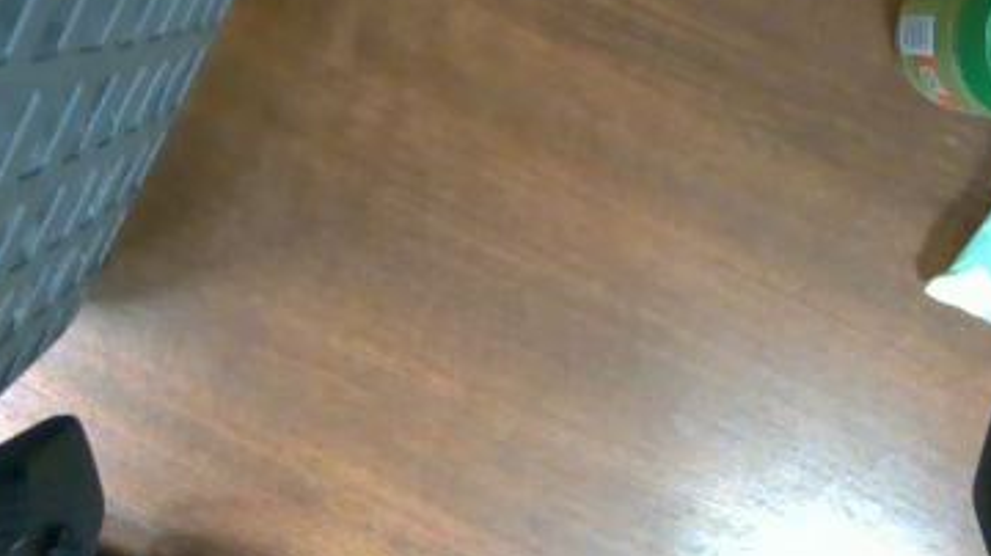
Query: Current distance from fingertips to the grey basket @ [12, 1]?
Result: Estimated at 14.5 cm.
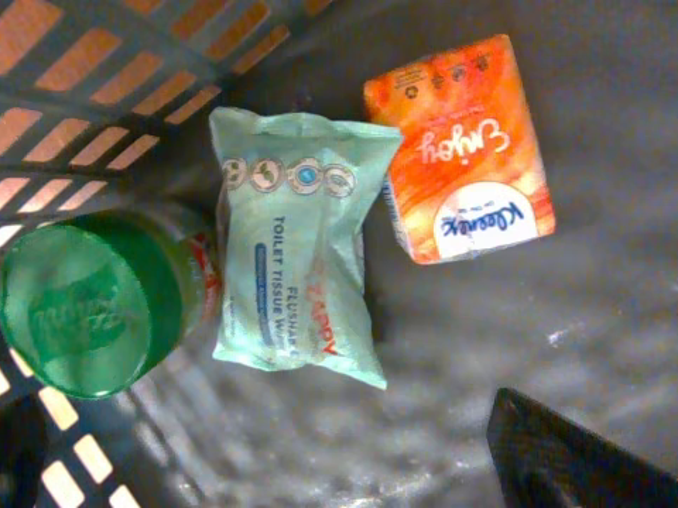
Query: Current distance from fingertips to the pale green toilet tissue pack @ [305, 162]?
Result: Estimated at 11.1 cm.
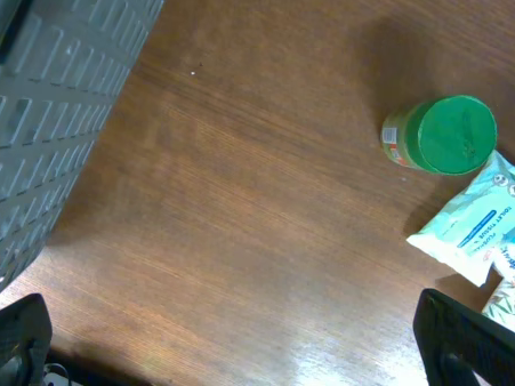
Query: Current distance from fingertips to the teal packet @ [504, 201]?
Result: Estimated at 35.8 cm.
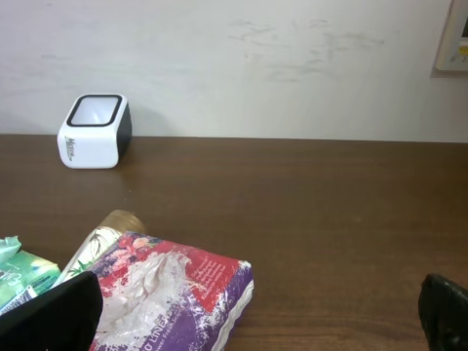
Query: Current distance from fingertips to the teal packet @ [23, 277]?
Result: Estimated at 27.0 cm.
